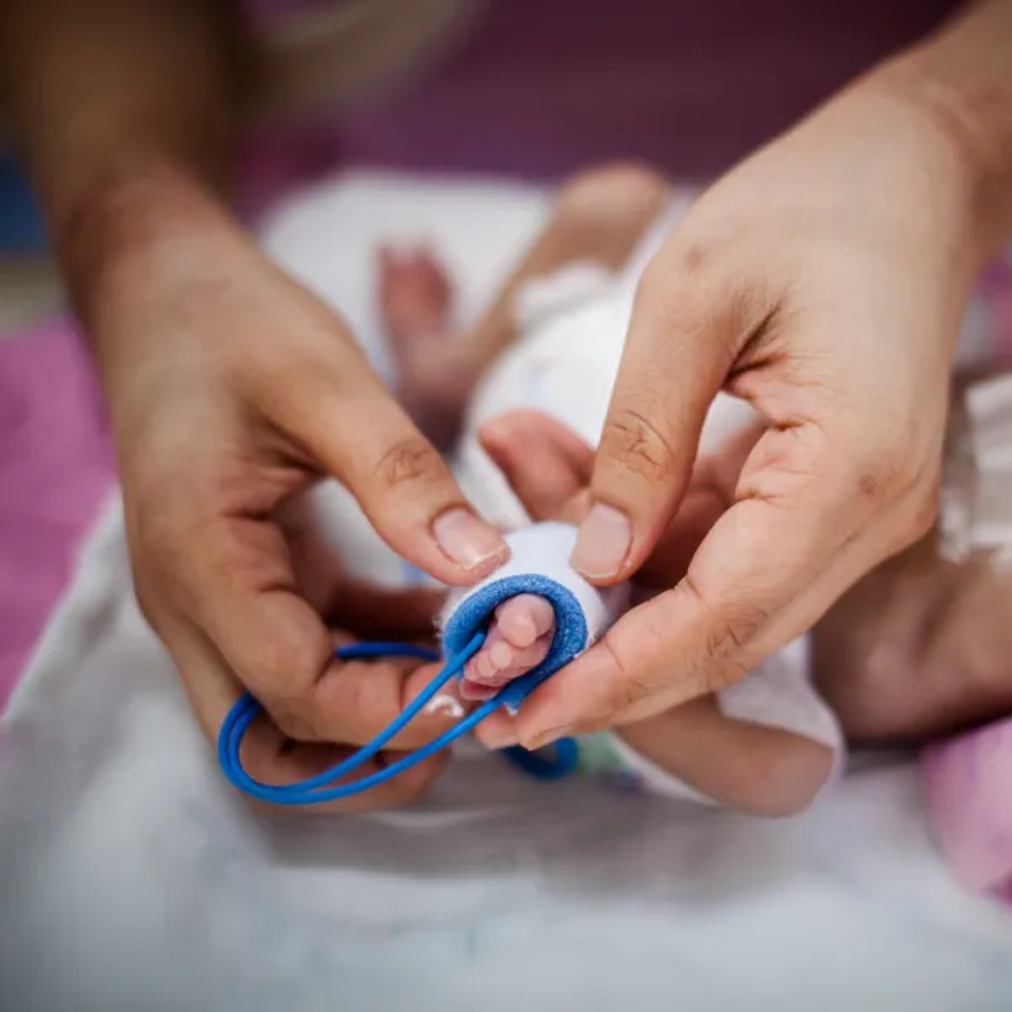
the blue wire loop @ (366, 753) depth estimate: 33 cm
